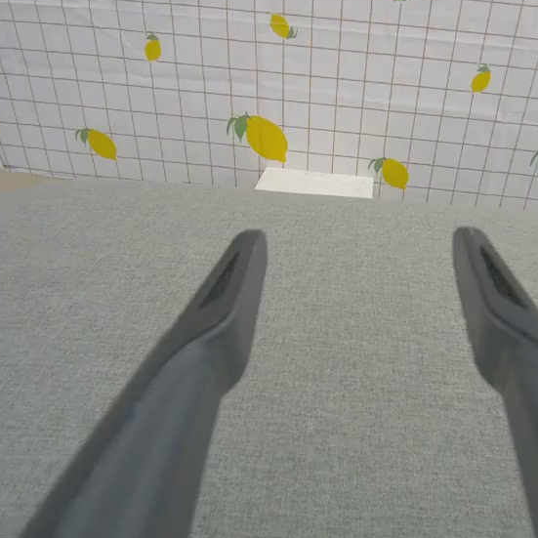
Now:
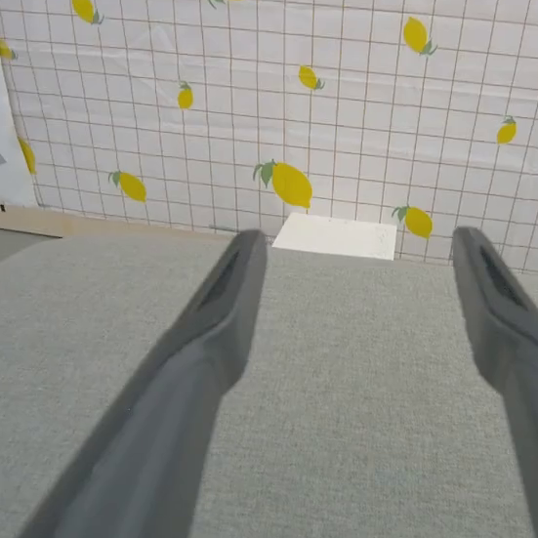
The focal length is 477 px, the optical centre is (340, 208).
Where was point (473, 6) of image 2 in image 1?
out of view
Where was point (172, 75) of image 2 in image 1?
[138, 25]
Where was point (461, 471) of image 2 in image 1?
[447, 377]
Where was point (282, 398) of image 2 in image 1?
[272, 321]
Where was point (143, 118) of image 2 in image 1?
[109, 72]
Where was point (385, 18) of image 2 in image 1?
out of view
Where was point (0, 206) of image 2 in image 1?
out of view
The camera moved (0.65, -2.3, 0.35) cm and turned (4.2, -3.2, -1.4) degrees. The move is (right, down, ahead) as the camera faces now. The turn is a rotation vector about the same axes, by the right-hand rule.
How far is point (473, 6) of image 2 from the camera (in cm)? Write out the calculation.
Match in image 1: out of view, so can't triangulate
Estimated depth ≈ 75.0 cm
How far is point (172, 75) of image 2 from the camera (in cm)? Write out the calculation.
Match in image 1: (138, 25)
Lens distortion: small
With the camera's turn undone = (138, 25) rotated by (-4.2, 3.2, 1.4) degrees = (177, 63)
Parallax in y = 63 − 75 = -12 px
Pixels from centre = 63 − 208 = -145 px
Depth = (focal length × move down − pixels from centre × move ahead) / parallax = (477 × (-2.3) − (-145) × 0.35) / (-12) = (-1097.1 − (-50.75)) / (-12) = -1046.35 / (-12) = 87.2 cm
